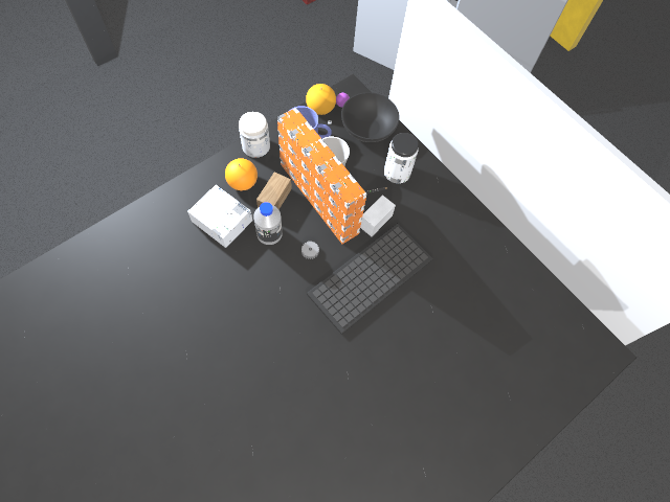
<question>Can you tell how far the box @ (320, 176) is from the camera?</question>
<answer>approx. 1.26 metres</answer>
<question>Depth check: which is nearer the camera, the jar @ (254, 134) or the spot at pixel (531, 17)?</question>
<answer>the jar @ (254, 134)</answer>
<question>Depth estimate for the block @ (275, 190), please.</question>
<answer>approx. 1.39 metres</answer>
<question>How far are the block @ (275, 190) and the box @ (320, 176) from each other?</question>
<answer>approx. 0.18 metres</answer>
<question>How far is the jar @ (254, 134) located from the bottle @ (268, 224)?</question>
<answer>approx. 0.26 metres</answer>
<question>Can you tell how far the bottle @ (268, 224) is from the camera?</question>
<answer>approx. 1.30 metres</answer>
